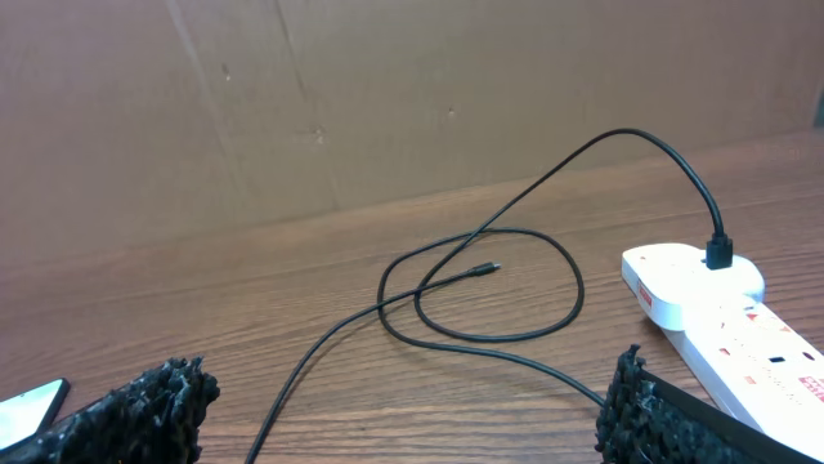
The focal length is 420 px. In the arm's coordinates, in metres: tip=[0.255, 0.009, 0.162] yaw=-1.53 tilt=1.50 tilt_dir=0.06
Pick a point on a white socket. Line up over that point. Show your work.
White socket: pixel (734, 328)
Where the gripper would land: below the picture
Gap right in the picture ≈ 0.183 m
Gap up in the picture ≈ 0.140 m
Picture right, in the arm's axes = (cos(yaw), sin(yaw)) = (cos(-1.53), sin(-1.53)) = (0.041, -0.999)
Picture up, in the arm's axes = (-sin(yaw), cos(yaw)) = (0.999, 0.041)
Move = gap right * picture right + gap up * picture up = 0.183 * (0.041, -0.999) + 0.140 * (0.999, 0.041) = (0.147, -0.177) m
Target = tip + move = (0.255, 0.009) + (0.147, -0.177) = (0.402, -0.168) m
Length of the move = sqrt(0.147^2 + (-0.177)^2) = 0.230 m
Lined up already (within 0.02 m)? 0.230 >= 0.02, so no
